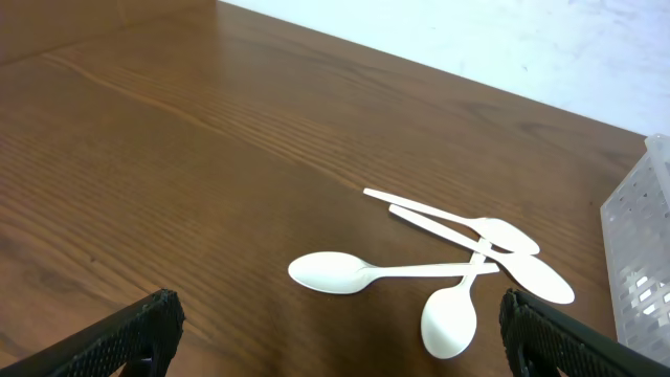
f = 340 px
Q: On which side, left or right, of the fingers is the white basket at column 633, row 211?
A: Right, as far as I can tell.
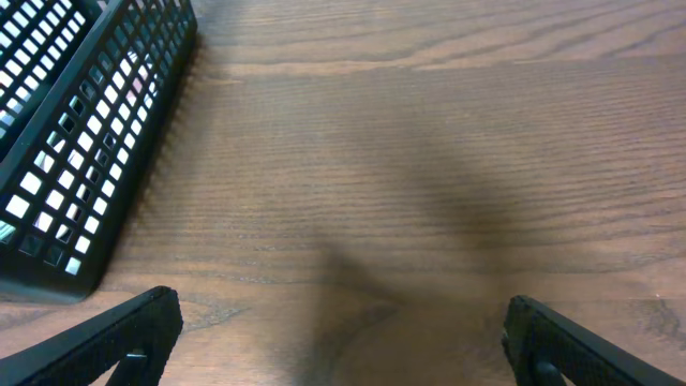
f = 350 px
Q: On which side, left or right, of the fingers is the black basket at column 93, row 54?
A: Left, as far as I can tell.
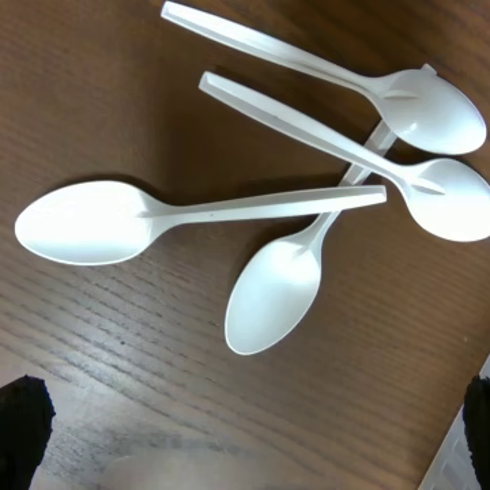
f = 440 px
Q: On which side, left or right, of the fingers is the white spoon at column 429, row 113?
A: Right, as far as I can tell.
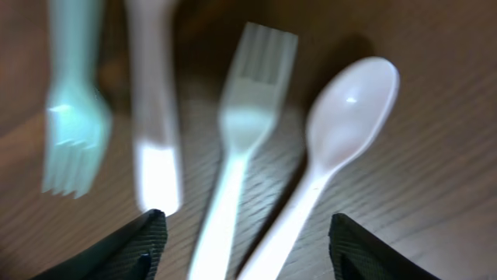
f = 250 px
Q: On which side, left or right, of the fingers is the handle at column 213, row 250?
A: Left, as far as I can tell.
